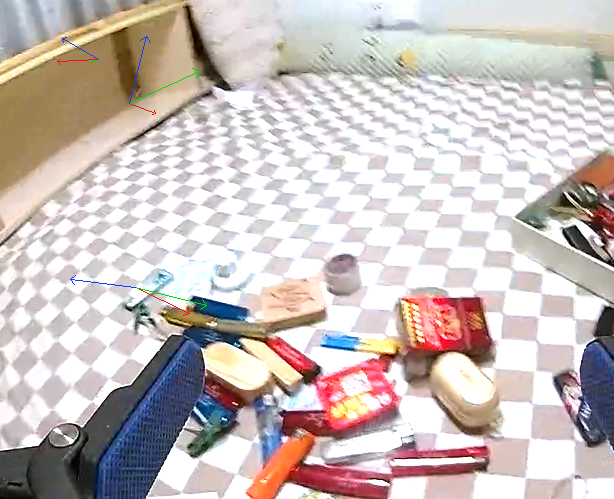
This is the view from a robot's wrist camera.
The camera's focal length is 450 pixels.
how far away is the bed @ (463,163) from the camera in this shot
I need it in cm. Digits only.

69.5

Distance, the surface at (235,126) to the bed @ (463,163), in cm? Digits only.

54.3

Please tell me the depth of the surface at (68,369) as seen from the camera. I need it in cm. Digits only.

48.3

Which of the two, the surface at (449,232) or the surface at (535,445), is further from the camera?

surface at (449,232)

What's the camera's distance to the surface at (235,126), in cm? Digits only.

99.9

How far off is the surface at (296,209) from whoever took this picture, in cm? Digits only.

70.0

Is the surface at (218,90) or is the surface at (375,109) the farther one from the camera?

surface at (218,90)

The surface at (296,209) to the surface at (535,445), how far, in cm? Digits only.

49.4

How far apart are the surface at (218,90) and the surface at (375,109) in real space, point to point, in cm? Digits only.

46.1

